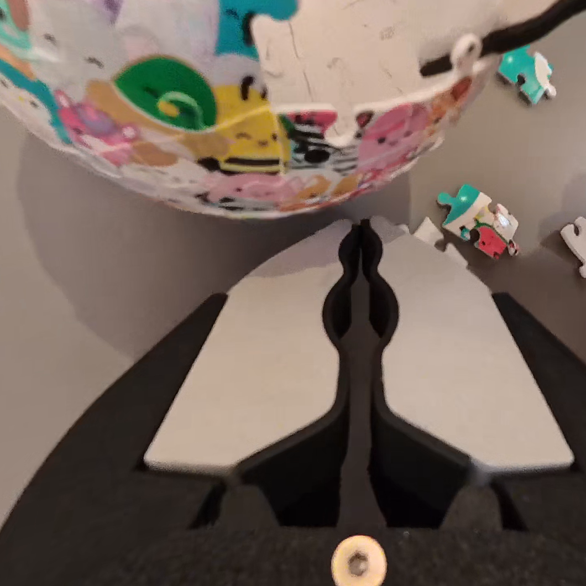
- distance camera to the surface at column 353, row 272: 0.12 m
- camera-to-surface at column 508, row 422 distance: 0.07 m
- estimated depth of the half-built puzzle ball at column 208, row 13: 0.06 m
